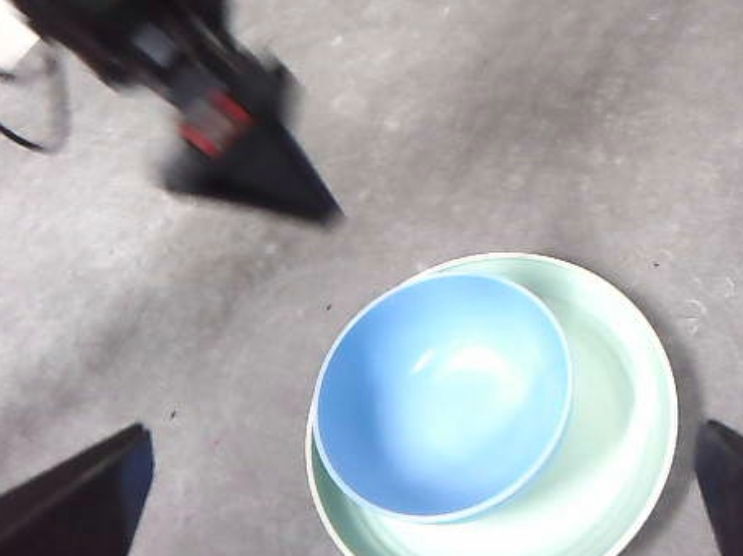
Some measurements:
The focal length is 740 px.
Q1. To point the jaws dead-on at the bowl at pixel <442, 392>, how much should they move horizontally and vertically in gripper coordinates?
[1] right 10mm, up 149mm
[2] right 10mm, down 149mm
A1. [2]

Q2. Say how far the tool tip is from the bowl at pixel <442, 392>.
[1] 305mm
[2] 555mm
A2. [1]

